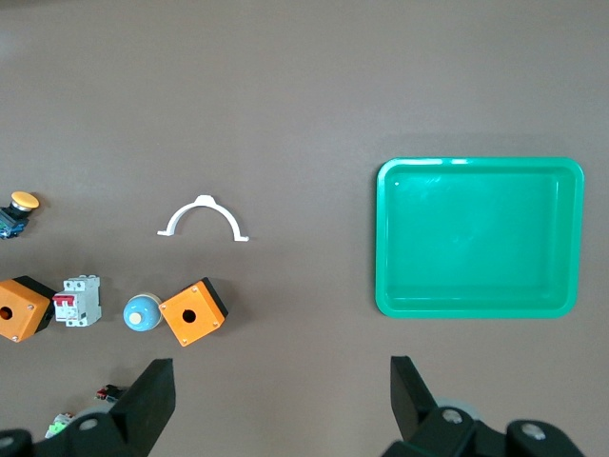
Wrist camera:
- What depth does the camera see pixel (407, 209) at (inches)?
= 24
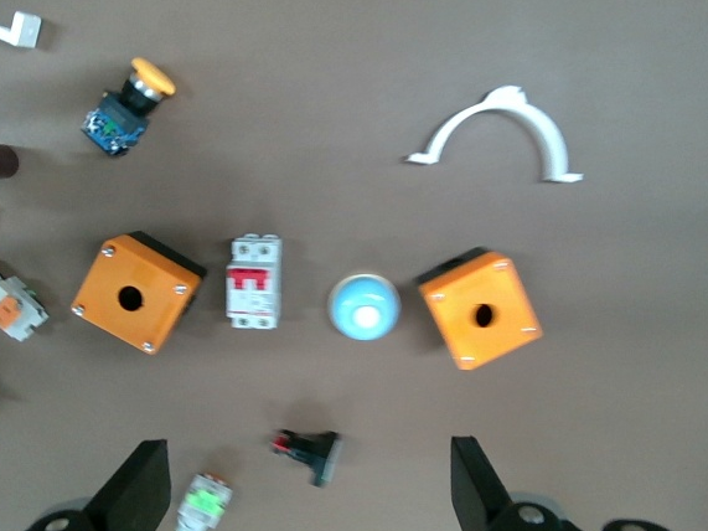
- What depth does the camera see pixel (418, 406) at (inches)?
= 19
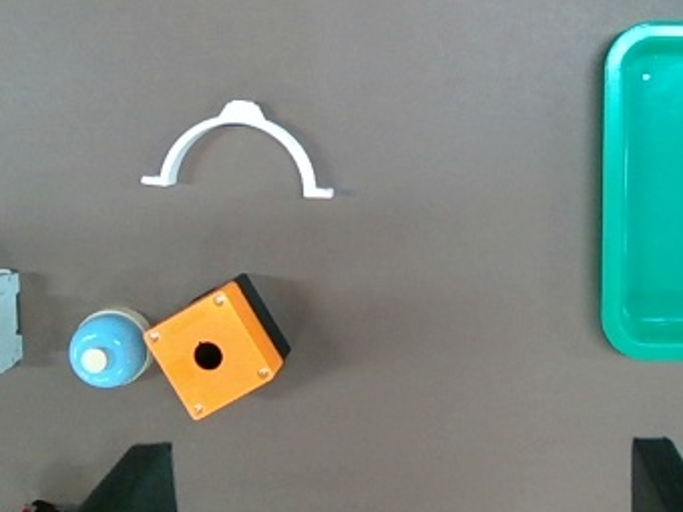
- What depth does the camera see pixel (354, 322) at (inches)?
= 26
